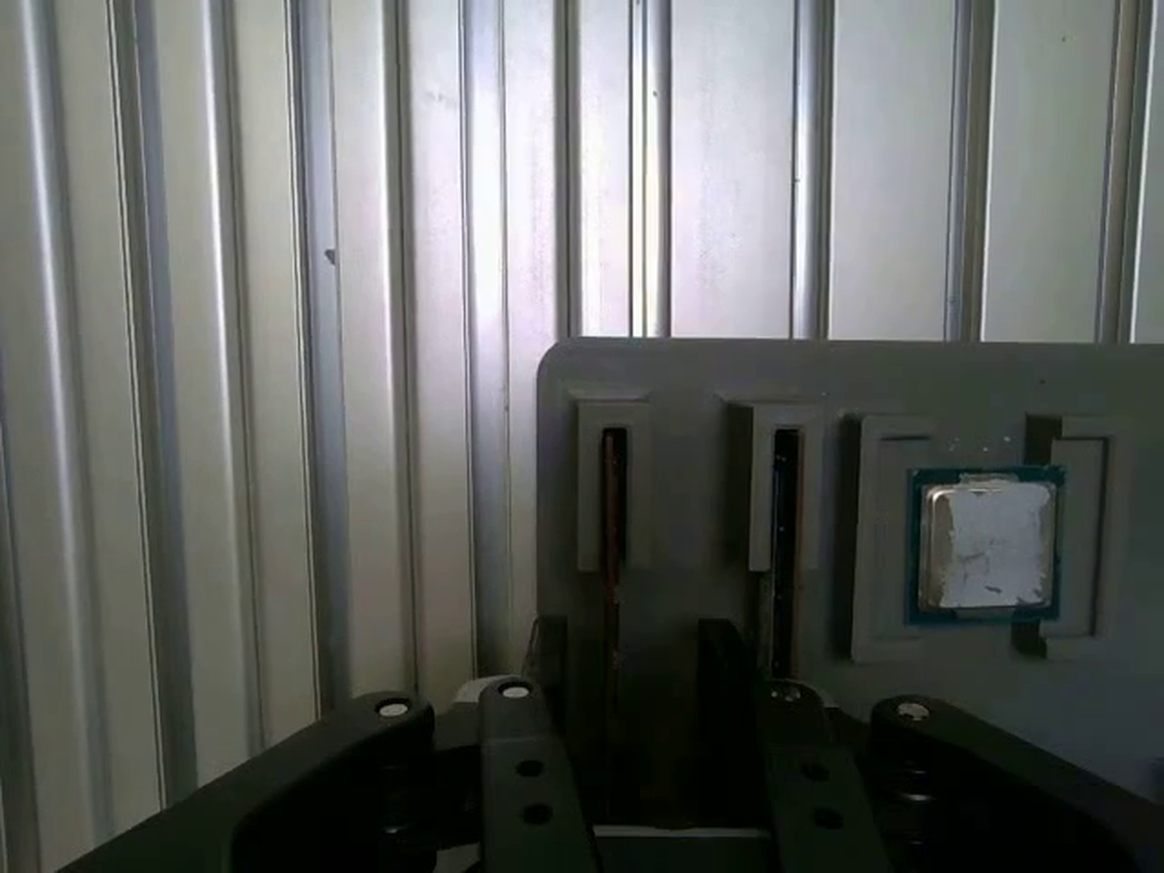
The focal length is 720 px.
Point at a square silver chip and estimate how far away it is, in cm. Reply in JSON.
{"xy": [988, 526], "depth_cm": 16.2}
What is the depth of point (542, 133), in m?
0.17
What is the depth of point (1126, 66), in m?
0.17
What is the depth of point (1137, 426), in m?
0.17
